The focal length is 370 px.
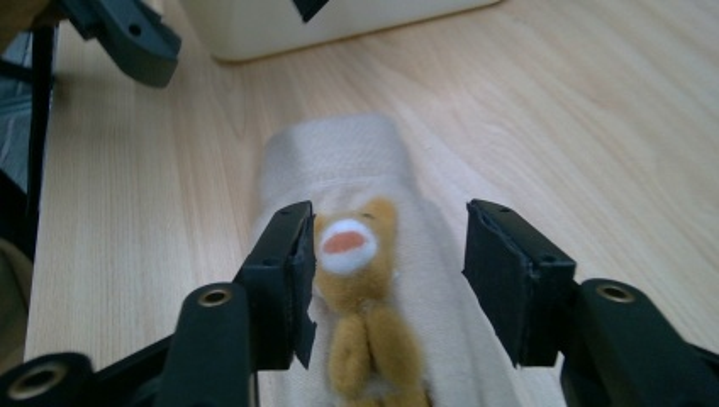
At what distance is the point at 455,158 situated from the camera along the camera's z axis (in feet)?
0.736

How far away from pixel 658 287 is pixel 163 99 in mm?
319

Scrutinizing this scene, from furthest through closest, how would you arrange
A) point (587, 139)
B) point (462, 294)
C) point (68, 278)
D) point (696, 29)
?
1. point (696, 29)
2. point (587, 139)
3. point (68, 278)
4. point (462, 294)

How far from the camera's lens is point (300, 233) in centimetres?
8.6

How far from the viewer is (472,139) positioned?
232 mm

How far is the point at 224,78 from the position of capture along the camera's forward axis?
0.269 meters

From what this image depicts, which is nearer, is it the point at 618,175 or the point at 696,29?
the point at 618,175

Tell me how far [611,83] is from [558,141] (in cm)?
7.1

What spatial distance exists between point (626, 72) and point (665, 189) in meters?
0.098

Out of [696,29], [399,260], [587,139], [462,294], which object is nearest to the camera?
[399,260]

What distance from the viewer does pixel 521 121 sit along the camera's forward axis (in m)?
0.238

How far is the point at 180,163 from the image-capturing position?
9.10 inches

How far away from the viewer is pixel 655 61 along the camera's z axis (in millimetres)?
261

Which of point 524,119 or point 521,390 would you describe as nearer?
point 521,390

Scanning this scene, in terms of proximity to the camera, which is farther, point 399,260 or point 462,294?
point 462,294

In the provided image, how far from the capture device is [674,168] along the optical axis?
0.214 meters

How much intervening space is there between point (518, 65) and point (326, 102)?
0.141m

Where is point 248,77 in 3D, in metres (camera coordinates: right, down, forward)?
(-0.081, -0.092, 0.268)

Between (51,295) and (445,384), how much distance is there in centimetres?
20.1

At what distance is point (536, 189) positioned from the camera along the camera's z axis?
0.692ft

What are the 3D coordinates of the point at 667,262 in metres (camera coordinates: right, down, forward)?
(0.157, 0.030, 0.186)

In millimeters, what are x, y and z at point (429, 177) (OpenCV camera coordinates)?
(42, -15, 218)

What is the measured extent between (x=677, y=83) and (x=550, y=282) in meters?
0.272
